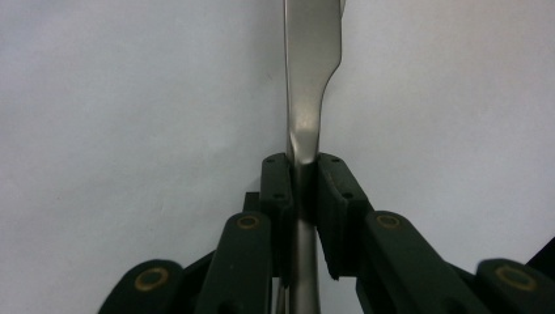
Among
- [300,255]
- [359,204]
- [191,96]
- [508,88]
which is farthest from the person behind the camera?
[508,88]

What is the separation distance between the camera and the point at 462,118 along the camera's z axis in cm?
13.5

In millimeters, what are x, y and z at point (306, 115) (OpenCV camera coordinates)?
(10, -13, 92)

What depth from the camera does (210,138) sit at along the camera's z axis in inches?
4.53

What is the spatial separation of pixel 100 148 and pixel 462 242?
167 millimetres

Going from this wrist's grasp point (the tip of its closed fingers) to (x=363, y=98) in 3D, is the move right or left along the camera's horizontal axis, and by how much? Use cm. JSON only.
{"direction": "right", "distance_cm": 2.8}

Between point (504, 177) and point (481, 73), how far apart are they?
0.172 feet

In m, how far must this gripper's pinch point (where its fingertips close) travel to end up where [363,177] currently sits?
0.032

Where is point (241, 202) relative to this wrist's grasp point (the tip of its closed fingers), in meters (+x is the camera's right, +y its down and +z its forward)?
(-0.024, 0.011, 0.004)

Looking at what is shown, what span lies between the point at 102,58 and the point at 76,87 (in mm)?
15

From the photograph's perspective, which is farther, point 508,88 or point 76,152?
point 508,88

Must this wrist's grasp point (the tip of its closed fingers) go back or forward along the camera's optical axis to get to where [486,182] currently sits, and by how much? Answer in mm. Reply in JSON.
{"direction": "forward", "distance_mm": 25}

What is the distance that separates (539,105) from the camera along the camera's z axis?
0.142 m

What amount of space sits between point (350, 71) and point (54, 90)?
4.61 inches

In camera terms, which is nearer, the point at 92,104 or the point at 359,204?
the point at 359,204

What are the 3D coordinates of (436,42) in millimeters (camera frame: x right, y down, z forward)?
(74, -53, 131)

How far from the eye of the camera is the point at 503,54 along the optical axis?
0.450 ft

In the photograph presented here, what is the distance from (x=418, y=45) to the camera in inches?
5.10

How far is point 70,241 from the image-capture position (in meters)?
0.107

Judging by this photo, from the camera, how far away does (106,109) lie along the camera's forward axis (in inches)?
4.25

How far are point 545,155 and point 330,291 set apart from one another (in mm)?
131

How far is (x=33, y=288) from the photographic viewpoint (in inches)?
4.12

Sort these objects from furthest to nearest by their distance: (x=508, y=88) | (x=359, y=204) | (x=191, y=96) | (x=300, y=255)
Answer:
1. (x=508, y=88)
2. (x=191, y=96)
3. (x=300, y=255)
4. (x=359, y=204)

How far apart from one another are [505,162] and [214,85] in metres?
0.145

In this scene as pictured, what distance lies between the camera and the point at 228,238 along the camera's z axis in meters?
0.061

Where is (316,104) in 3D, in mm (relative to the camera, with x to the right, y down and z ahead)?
(12, -17, 91)

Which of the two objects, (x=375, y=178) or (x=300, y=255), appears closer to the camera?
(x=300, y=255)
